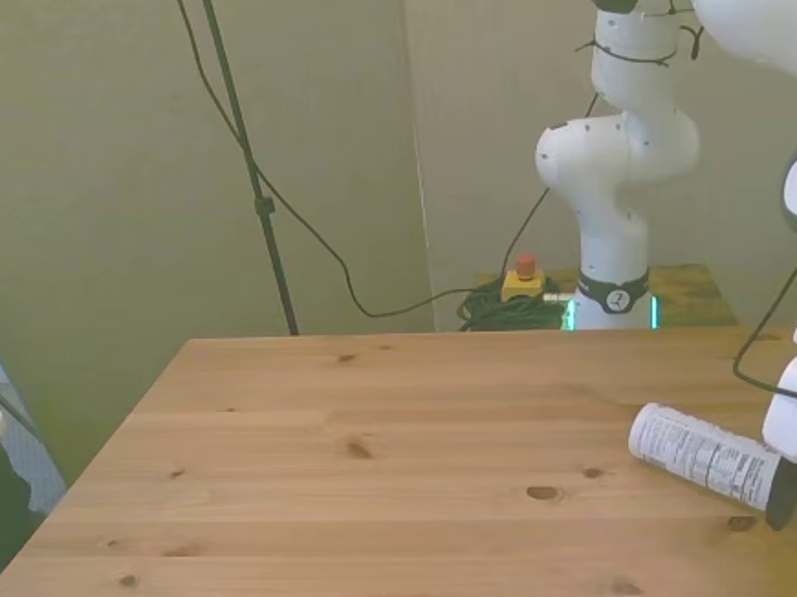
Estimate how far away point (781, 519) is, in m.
0.618
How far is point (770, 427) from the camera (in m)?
0.549
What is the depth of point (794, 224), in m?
0.576
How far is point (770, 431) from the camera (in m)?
0.549
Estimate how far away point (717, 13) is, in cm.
65.1
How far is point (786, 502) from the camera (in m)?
0.606
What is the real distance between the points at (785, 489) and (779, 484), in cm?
0.6
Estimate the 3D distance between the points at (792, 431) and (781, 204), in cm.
18.9
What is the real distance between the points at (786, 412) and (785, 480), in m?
0.090
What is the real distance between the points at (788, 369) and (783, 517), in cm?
15.2
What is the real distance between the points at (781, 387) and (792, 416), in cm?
2.3
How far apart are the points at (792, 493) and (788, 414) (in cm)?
9.7
